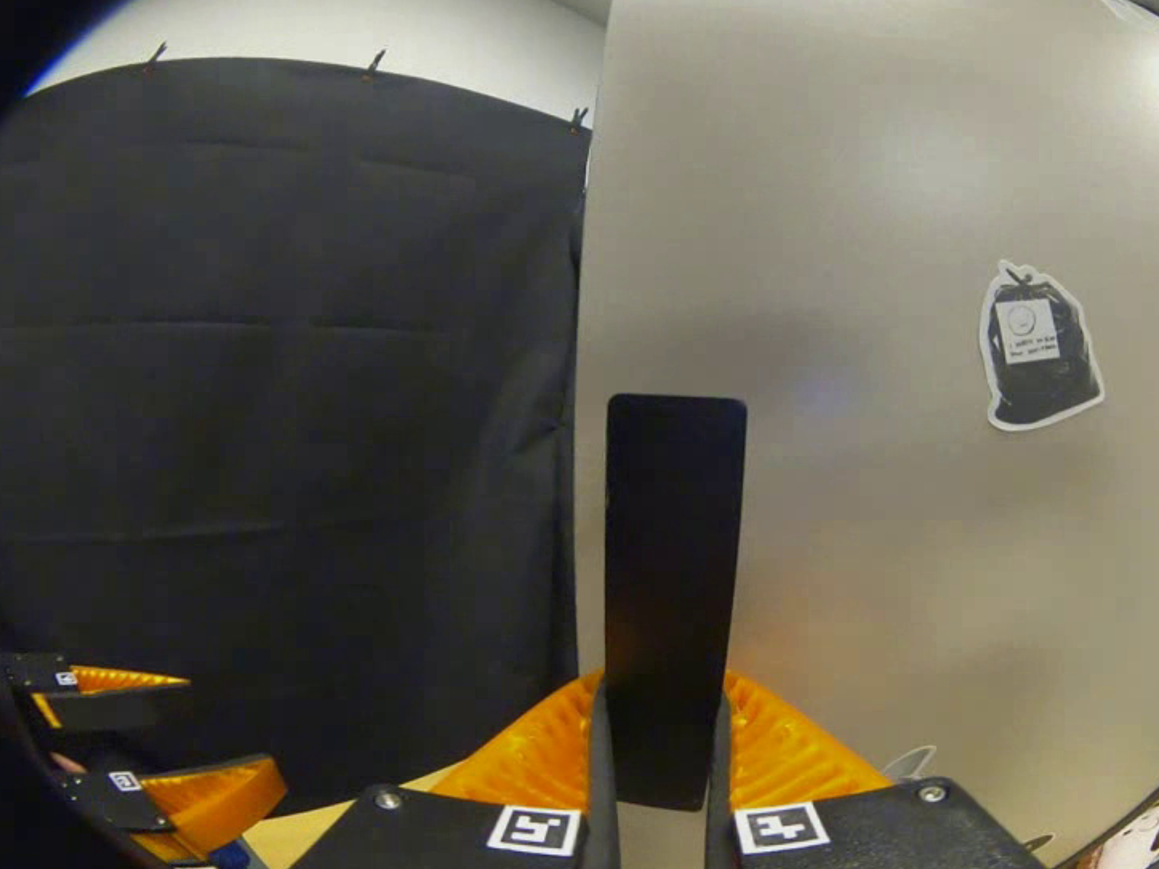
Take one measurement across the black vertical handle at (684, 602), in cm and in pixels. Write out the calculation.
Real size ≈ 3.0 cm
Edge pixels: (606, 601), (732, 603)
Apparent size = √((732 − 606)² + (603 − 601)²) = 126 px
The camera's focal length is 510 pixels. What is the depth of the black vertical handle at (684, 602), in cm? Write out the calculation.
Depth = focal length × real size ÷ apparent size = 510 × 3.0 ÷ 126 = 12.1 cm
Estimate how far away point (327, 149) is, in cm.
38.0
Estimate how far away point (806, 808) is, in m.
0.067
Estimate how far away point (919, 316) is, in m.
0.124
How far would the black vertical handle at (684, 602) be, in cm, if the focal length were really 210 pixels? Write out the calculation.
Depth = focal length × real size ÷ apparent size = 210 × 3.0 ÷ 126 = 5.0 cm
